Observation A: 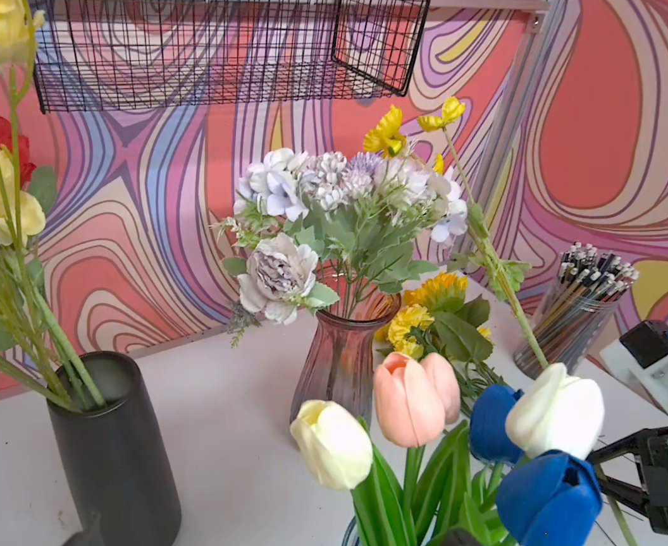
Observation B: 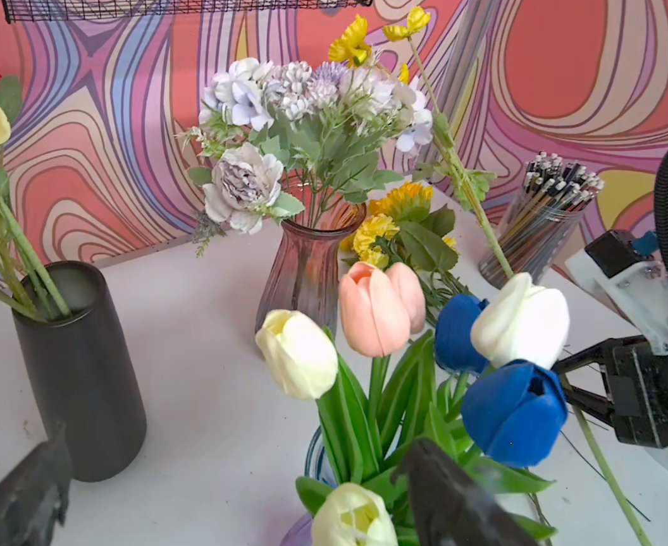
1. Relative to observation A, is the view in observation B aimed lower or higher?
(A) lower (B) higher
A
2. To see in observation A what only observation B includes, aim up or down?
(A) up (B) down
B
